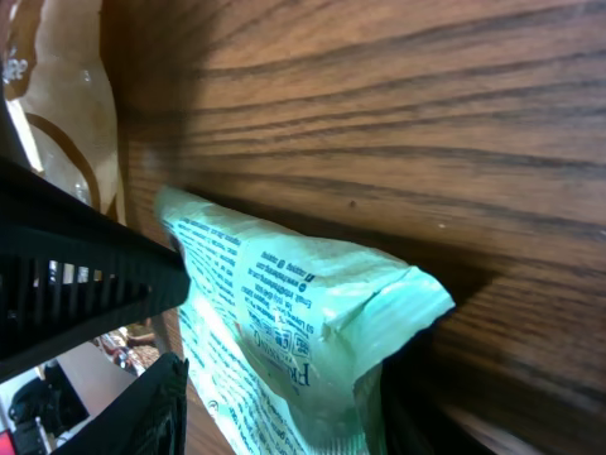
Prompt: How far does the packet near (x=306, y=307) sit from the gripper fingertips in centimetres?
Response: 2.0 cm

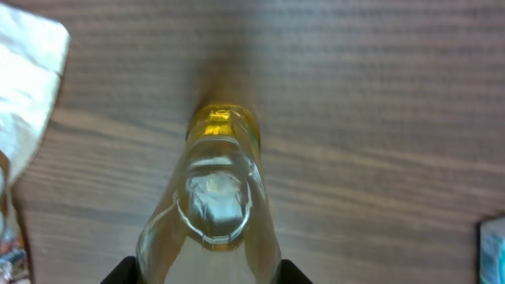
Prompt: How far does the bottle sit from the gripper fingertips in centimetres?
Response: 1.4 cm

